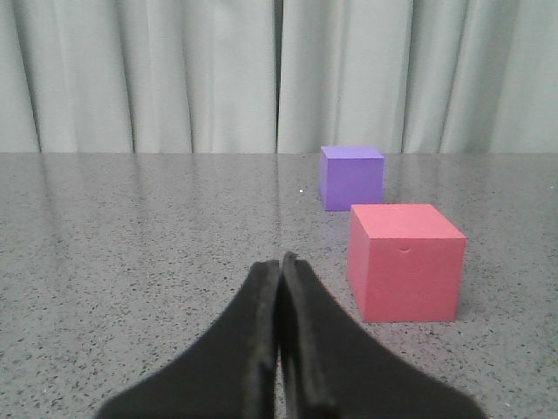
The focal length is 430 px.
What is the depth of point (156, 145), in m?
0.70
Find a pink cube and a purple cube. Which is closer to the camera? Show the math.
Pink cube: pixel (405, 248), depth ≈ 26.9 cm
Purple cube: pixel (351, 170), depth ≈ 45.8 cm
Comparison: 26.9 < 45.8
Closer: pink cube
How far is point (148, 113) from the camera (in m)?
0.69
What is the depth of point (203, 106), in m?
0.69
